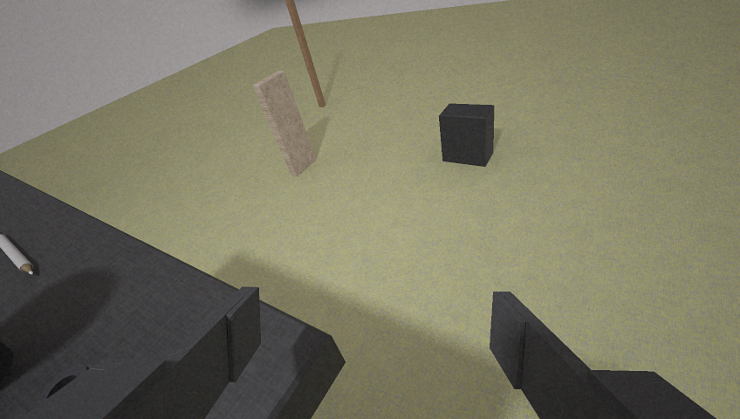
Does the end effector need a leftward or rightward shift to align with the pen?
Left
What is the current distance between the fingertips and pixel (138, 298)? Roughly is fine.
About 6 inches
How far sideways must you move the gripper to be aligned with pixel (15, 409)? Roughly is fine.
Left 7 inches
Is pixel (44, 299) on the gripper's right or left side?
Left
